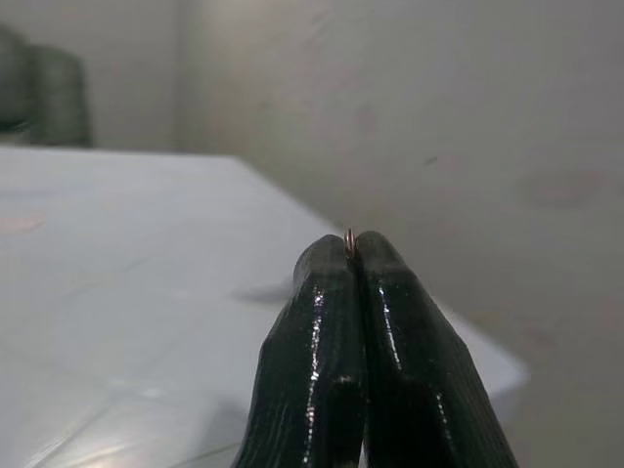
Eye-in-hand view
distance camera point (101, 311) From the viewpoint of this photo, point (101, 311) is 339 millimetres away.
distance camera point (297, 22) From the viewpoint of this photo, point (297, 22) is 898 millimetres away.
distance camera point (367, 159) From the viewpoint of this photo, point (367, 159) is 807 millimetres away.
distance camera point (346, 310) From the viewpoint of this photo, point (346, 310) is 67 millimetres away.
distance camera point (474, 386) From the viewpoint of this photo, point (474, 386) is 62 millimetres away.
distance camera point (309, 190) From the viewpoint of this photo, point (309, 190) is 919 millimetres away.
